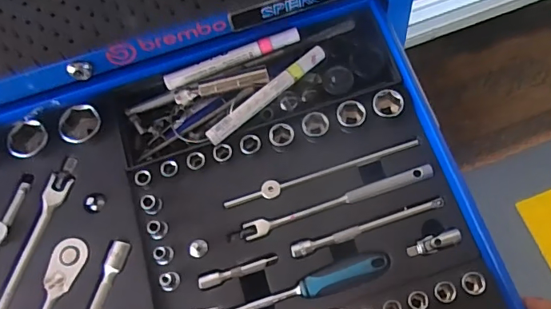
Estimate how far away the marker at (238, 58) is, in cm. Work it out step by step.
Opposite edges: (164, 84), (299, 34)
Physical size parallel to the image plane ≈ 14.4 cm
Size in the image = √((299 − 164)² + (84 − 34)²) = 144 px
Focal length ≈ 460 px
Distance = focal length × physical size ÷ size in the image = 460 × 14.4 ÷ 144 = 46.0 cm
